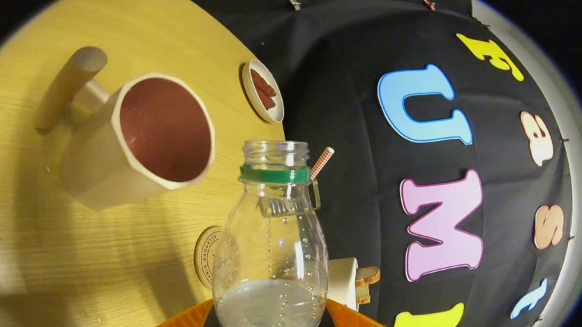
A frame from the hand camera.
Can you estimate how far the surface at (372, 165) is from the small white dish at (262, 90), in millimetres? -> I get 391 mm.
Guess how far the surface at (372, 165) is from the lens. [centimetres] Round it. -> Somewhere near 65 cm.
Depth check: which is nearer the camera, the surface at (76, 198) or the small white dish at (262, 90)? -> The surface at (76, 198).
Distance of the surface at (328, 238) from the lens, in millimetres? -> The surface at (328, 238) sits about 652 mm away.
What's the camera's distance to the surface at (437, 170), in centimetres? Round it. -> About 59 cm.
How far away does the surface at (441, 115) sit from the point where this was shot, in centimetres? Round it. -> Its depth is about 61 cm.
